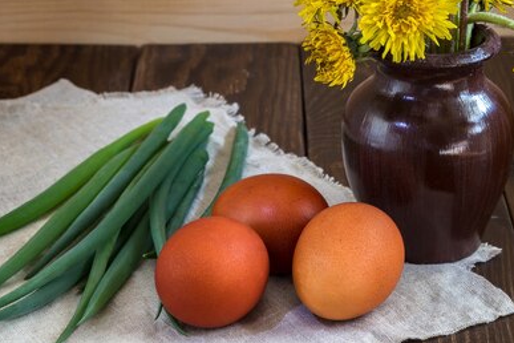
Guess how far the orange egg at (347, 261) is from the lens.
84.5cm
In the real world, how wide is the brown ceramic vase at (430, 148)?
7.9cm
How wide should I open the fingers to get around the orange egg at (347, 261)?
4.8cm
